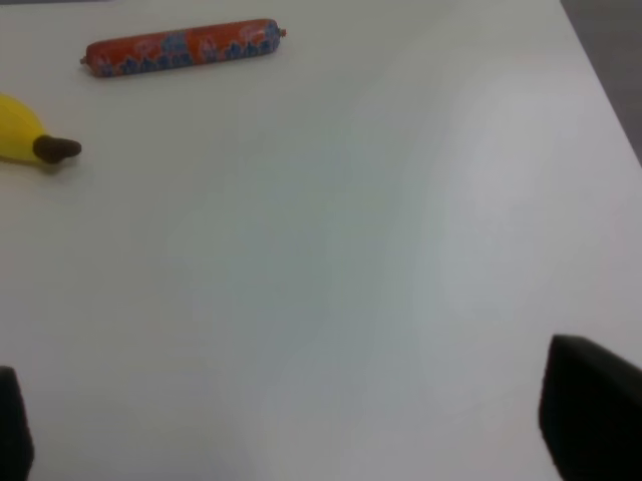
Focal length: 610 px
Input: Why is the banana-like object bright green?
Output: It isn't green; it is yellow with a dark tip.
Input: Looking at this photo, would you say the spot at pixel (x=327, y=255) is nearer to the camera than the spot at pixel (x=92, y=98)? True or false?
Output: true
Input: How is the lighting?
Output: Fairly even, with a soft sheen on the table.
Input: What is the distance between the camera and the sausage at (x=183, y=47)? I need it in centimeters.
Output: about 60.5 cm
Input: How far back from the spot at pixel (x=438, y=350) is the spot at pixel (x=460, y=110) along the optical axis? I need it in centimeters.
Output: about 16.0 cm
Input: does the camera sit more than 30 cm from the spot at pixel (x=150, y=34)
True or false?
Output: true
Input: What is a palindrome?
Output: A palindrome is a word or phrase that reads the same forwards and backwards.
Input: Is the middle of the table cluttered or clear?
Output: The middle of the table is clear.
